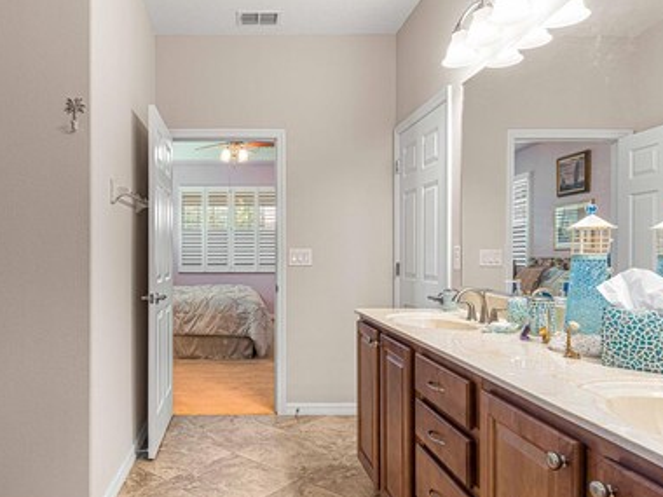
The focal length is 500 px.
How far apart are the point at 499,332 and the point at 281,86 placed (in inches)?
93.3

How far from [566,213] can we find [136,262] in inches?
84.6

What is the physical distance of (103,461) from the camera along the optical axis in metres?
2.07

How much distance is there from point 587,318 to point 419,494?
2.63 feet

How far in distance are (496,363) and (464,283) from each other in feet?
4.19

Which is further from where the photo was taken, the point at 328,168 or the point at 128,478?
the point at 328,168

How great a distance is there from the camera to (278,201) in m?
3.56

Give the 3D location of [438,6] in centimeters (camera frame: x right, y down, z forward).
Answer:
(58, -139, 302)

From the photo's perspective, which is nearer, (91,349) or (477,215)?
(91,349)

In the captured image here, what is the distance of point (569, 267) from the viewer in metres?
1.94

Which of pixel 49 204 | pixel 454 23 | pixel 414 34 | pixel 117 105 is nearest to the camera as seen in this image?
pixel 49 204

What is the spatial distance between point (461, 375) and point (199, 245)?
6.19 meters

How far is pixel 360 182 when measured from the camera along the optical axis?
3.70m

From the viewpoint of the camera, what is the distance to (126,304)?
250cm

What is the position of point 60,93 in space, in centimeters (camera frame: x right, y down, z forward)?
(-111, -64, 187)

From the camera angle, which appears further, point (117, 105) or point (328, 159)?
point (328, 159)

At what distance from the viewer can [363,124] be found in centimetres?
371

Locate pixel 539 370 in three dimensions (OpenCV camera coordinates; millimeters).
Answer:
(514, 312, 1378)

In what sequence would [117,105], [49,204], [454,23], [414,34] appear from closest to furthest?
[49,204], [117,105], [454,23], [414,34]

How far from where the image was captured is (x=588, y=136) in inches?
70.8

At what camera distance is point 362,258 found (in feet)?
12.2

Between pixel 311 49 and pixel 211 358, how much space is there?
3181 mm

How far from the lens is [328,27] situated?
3520 millimetres
